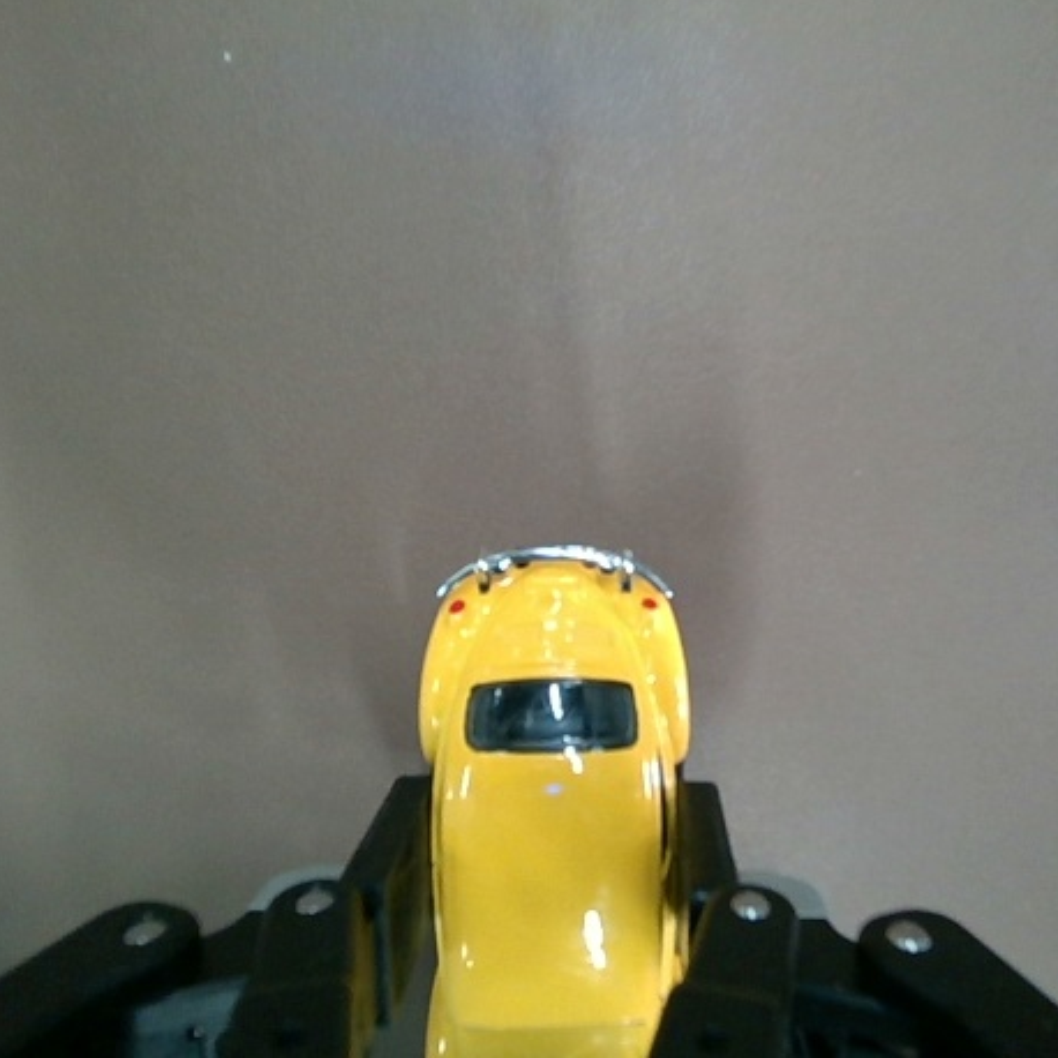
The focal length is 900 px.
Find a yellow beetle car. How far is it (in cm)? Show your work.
Location: (555, 712)
Opposite edges: (433, 801), (675, 801)
Size in pixels = 675 − 433 = 242 px
True size ≈ 4.0 cm
Depth = focal length × true size / size in pixels = 900 × 4.0 / 242 = 14.9 cm
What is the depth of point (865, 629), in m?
0.182
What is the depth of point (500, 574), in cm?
16.1
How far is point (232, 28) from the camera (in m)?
0.163
